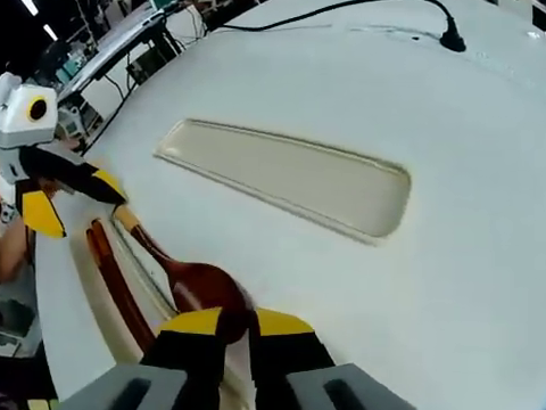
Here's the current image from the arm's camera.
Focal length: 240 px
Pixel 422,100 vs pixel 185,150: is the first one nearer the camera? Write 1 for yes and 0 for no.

1

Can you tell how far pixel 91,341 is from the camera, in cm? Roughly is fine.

The camera is 14cm from pixel 91,341.

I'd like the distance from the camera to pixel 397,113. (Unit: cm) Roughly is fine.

Close to 16cm.

